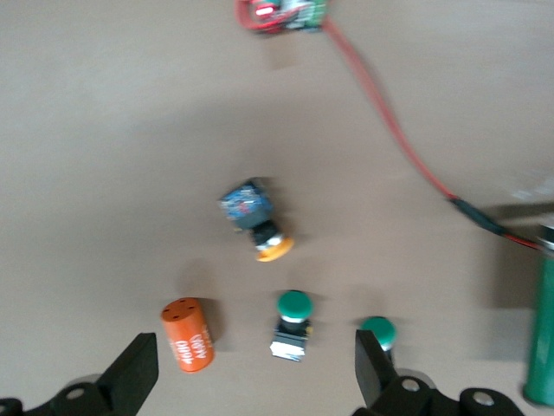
How far forward is the green buttons seen at x=291, y=321, measured from the fingertips along where the gripper points?
It's 194 mm.
Do I correct left or right to get aligned with the green buttons seen at x=291, y=321?
Right, that's it.
